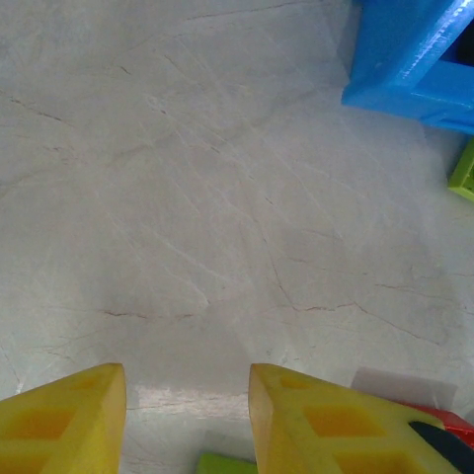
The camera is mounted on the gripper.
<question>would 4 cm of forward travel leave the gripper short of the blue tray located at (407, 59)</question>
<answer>yes</answer>
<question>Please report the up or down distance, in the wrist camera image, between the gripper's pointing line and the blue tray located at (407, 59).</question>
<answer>7.0 cm up</answer>
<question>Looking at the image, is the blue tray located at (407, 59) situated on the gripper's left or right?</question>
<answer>right</answer>
